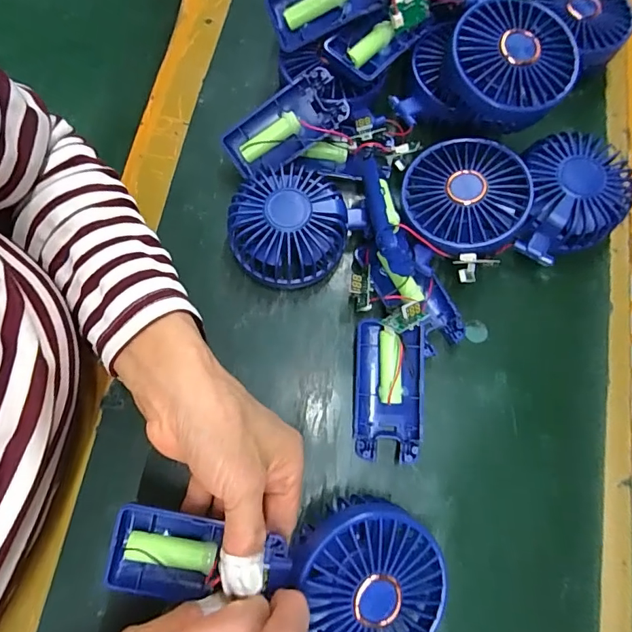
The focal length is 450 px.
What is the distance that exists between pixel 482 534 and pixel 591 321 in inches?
6.78

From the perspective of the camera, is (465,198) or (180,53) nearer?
(465,198)

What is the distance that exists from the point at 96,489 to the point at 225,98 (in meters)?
0.315

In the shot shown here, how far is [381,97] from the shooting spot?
1.165 ft

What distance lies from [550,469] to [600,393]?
0.066 meters

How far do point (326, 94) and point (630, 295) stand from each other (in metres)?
0.275

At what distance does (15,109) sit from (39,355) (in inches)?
5.37

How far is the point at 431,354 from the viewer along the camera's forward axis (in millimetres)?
316

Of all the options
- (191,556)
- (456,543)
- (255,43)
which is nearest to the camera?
(191,556)

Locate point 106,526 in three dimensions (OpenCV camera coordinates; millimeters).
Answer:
(-134, 134, 288)

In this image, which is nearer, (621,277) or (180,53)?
(621,277)

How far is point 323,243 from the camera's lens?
12.04 inches

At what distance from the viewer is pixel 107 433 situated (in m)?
0.301

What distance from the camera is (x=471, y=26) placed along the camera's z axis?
301mm

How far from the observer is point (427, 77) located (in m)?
0.347

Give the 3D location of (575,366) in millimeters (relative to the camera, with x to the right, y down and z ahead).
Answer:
(186, 36, 327)

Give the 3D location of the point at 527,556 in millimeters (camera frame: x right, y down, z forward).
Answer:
(137, 156, 300)

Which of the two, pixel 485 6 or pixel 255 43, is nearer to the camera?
pixel 485 6

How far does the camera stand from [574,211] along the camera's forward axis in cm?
32.0

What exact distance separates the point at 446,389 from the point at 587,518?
12.1 centimetres

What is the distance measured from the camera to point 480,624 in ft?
0.947

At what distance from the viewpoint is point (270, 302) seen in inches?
13.07

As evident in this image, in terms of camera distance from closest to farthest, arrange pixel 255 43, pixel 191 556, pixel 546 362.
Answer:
pixel 191 556, pixel 546 362, pixel 255 43
